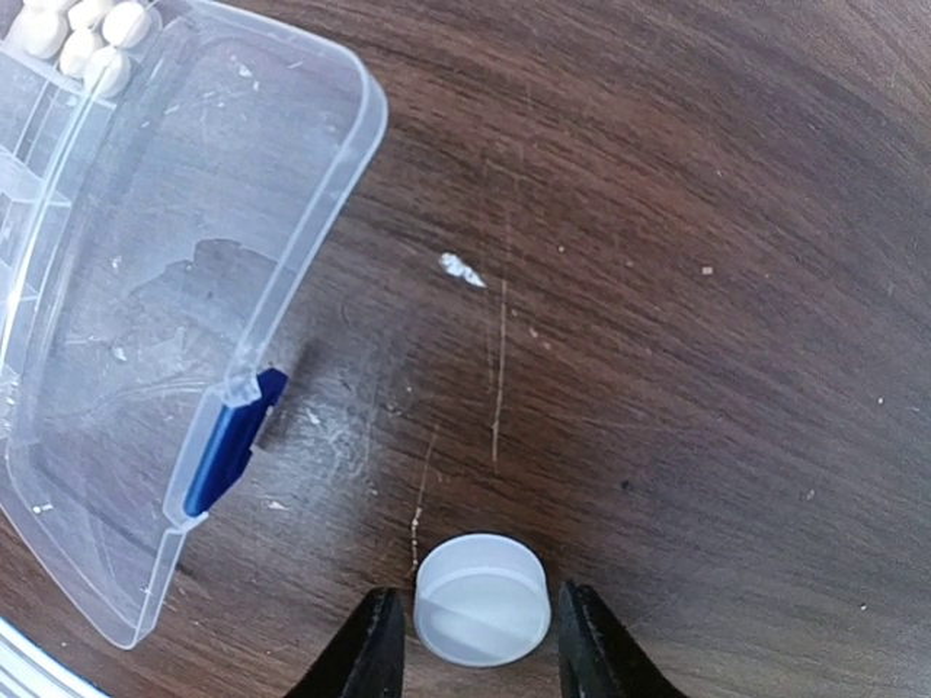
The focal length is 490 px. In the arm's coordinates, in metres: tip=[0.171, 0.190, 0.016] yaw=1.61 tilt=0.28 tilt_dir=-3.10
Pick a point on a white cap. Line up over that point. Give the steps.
White cap: pixel (483, 599)
Where the gripper would land: (480, 609)
Offset right in the image: about 0.000 m
Offset up in the image: about 0.007 m
Image right, in the arm's axes = (cos(yaw), sin(yaw)) = (cos(1.61), sin(1.61)) = (-0.039, 0.999)
Image up, in the arm's axes = (-sin(yaw), cos(yaw)) = (-0.999, -0.039)
Move = offset right * image right + offset up * image up = 0.000 * (-0.039, 0.999) + 0.007 * (-0.999, -0.039) = (-0.007, 0.000) m
Target = tip + move = (0.171, 0.190) + (-0.007, 0.000) = (0.164, 0.190) m
Length of the move = sqrt((-0.007)^2 + 0.000^2) = 0.007 m
Lined up before the move (within 0.02 m)? 0.007 < 0.02, so yes
